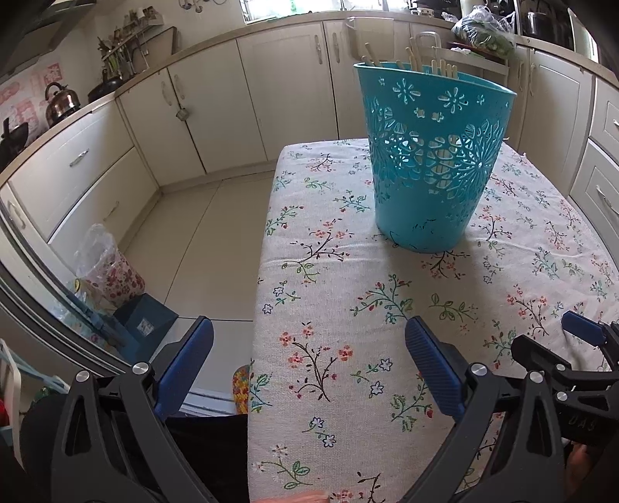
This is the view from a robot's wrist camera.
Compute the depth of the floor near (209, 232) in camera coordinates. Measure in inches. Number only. 39.8
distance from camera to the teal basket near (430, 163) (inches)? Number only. 5.7
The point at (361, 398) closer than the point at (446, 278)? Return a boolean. true
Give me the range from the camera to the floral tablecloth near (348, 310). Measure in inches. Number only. 7.6
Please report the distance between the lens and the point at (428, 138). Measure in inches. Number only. 5.2
